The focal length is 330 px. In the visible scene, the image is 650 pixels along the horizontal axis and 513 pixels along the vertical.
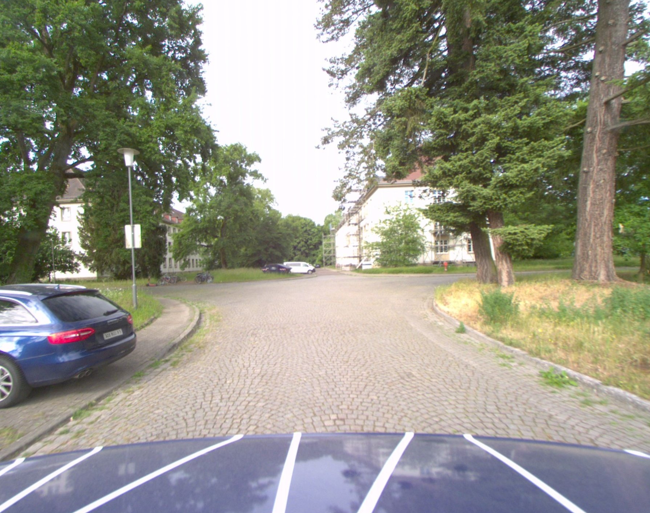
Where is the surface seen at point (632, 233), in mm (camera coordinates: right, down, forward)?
(9043, -661, 10674)

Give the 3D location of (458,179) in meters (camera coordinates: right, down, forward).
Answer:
(4.41, -2.55, 11.62)

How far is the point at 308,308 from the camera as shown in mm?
12756

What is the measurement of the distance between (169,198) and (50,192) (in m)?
11.2

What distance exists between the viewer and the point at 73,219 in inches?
1745

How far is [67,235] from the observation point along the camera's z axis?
44.4 metres

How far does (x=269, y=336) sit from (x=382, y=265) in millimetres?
39926

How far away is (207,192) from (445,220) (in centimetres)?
5019

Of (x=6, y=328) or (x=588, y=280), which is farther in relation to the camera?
(x=588, y=280)

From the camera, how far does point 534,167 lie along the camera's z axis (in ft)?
32.0

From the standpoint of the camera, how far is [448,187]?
11.4m

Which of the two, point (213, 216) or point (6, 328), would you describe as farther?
point (213, 216)

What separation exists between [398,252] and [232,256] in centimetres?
2687

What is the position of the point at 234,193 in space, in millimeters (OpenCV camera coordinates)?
(-14901, -10242, 53196)

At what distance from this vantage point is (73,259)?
36850mm

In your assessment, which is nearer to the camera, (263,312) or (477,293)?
(263,312)

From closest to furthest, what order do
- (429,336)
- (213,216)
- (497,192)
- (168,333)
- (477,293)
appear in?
(429,336), (168,333), (497,192), (477,293), (213,216)

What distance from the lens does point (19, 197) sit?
47.7ft

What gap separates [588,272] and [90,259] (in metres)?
43.3

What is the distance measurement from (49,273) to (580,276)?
156 feet

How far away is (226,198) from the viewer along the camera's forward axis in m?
54.8

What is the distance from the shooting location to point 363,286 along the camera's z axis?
21.8m

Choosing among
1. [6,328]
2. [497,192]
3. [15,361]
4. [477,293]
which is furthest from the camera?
[477,293]
